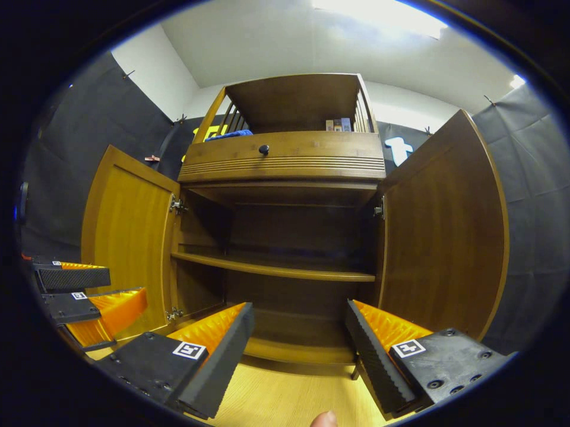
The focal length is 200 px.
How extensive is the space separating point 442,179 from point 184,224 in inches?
24.41

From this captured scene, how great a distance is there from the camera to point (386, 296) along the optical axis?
0.29 m

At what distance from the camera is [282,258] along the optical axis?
2.418 ft

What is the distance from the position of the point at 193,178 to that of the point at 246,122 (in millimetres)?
664

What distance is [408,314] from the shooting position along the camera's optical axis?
196 millimetres

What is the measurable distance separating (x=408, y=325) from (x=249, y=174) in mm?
447

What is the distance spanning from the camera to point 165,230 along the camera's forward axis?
44.9 centimetres

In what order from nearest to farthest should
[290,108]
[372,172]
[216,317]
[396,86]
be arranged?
[216,317] < [372,172] < [290,108] < [396,86]

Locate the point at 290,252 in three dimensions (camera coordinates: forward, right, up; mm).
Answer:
(736, 21, -174)

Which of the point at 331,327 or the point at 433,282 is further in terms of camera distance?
the point at 331,327

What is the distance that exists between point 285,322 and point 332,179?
62.8cm

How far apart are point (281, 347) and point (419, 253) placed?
19.65 inches

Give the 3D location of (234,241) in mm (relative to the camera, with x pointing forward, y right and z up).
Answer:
(799, -219, -138)

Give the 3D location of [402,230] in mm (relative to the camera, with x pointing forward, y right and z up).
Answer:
(275, 196, -31)

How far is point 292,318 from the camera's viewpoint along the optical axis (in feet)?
2.24

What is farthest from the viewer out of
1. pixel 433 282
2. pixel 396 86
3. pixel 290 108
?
pixel 396 86

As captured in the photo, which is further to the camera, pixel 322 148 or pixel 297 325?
pixel 297 325

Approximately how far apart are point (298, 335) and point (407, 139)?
4.780 feet

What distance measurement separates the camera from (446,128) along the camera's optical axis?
0.14 m

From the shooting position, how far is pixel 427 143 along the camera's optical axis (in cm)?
18.8

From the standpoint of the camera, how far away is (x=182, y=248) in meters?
0.52

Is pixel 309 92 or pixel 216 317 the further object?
pixel 309 92

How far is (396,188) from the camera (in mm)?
301
